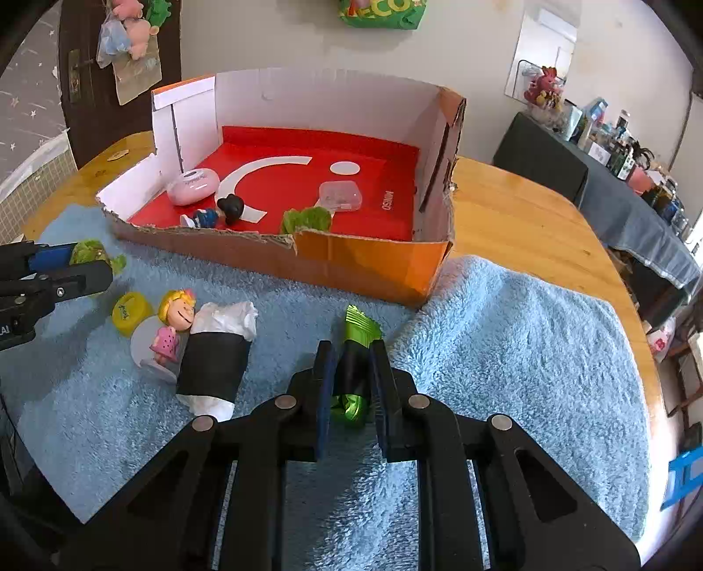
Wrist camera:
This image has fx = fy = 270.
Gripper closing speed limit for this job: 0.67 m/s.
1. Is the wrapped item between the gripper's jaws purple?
No, the wrapped item between the jaws is shiny green with a black band.
2. Does the yellow cap at [130, 310] appear closer to the camera than the spot at [399, 456] in this picture?
nope
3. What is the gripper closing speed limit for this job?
The gripper closing speed limit is 0.67 m/s.
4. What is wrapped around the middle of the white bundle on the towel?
A wide black band is wrapped around its middle.
5. The towel at [505, 352] — depth?
13.8 centimetres
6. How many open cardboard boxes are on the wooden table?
There is one open cardboard box on the table.
